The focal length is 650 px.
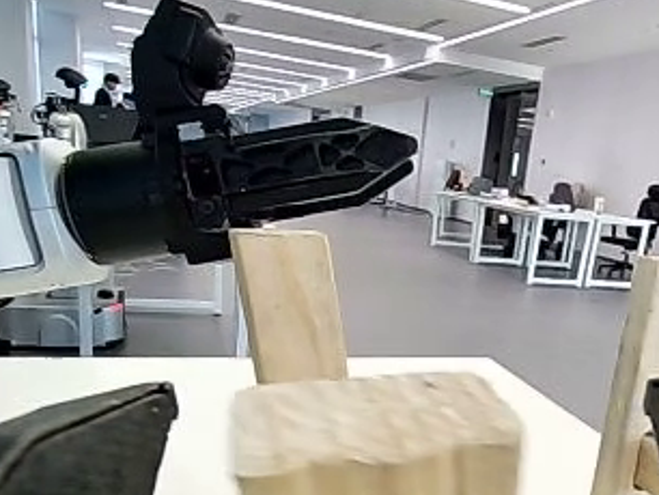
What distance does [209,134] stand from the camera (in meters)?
0.279

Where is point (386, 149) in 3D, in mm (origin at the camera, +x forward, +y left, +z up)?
(270, -23, 38)

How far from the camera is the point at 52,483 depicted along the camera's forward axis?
7.1cm

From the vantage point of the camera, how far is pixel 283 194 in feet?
0.891

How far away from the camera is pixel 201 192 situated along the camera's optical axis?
0.906 ft

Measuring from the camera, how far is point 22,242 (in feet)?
0.913

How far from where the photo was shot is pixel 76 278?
0.298 metres

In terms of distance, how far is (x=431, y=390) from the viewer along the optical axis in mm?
112

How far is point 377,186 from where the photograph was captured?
27.7 centimetres

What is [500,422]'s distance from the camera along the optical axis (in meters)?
0.111
